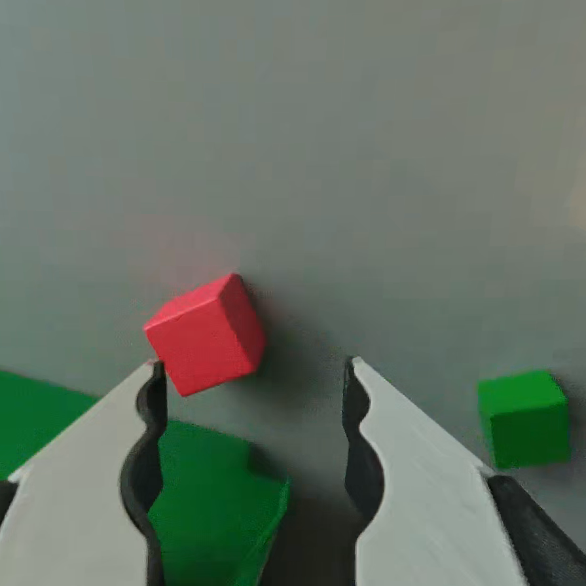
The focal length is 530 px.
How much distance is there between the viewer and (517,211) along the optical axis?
0.617ft

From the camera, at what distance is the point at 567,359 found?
0.654 feet

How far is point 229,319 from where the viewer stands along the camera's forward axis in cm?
17.8

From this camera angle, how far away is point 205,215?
0.653 ft

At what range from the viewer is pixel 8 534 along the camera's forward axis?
0.073 m

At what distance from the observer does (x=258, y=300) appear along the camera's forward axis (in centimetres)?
20.6

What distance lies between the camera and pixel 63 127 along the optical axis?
19.6 centimetres

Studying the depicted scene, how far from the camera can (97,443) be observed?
0.312 feet

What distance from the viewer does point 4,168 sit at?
0.661 feet
